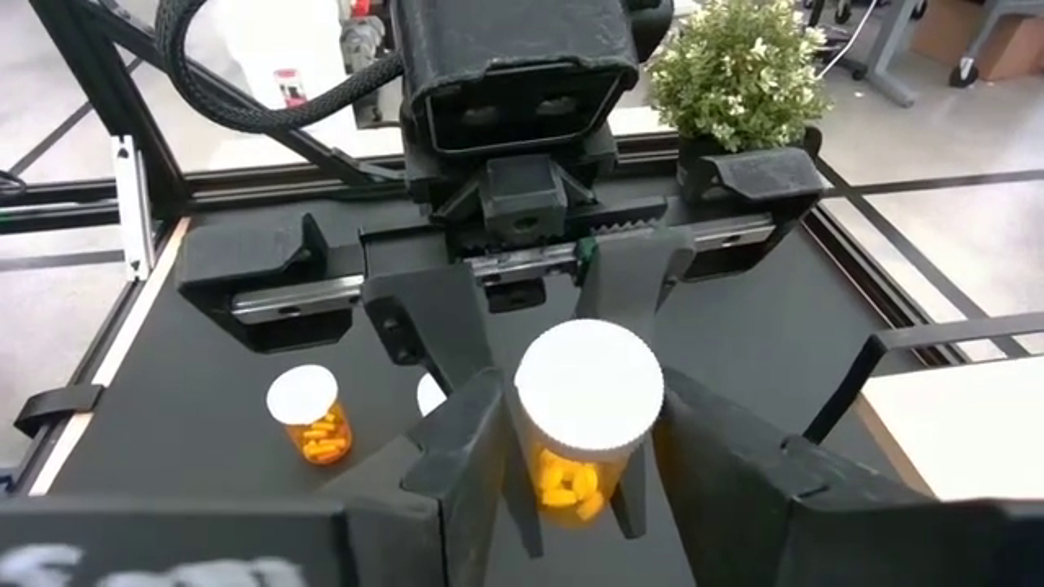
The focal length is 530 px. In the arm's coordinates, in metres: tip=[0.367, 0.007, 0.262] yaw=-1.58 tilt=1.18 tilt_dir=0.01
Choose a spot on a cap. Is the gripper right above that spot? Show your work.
Cap: at (588, 383)
Going straight down, the gripper lands at: (575, 385)
Offset right in the image ≈ 0.002 m
Offset up in the image ≈ -0.008 m
Image right, in the arm's axes = (cos(yaw), sin(yaw)) = (cos(-1.58), sin(-1.58)) = (-0.009, -1.000)
Image up, in the arm's axes = (-sin(yaw), cos(yaw)) = (1.000, -0.009)
Move = offset right * image right + offset up * image up = 0.002 * (-0.009, -1.000) + (-0.008) * (1.000, -0.009) = (-0.008, -0.002) m
Target = tip + move = (0.367, 0.007) + (-0.008, -0.002) = (0.359, 0.005) m
Length of the move = sqrt((-0.008)^2 + (-0.002)^2) = 0.008 m
Lined up (within 0.02 m)? 0.008 < 0.02, so yes
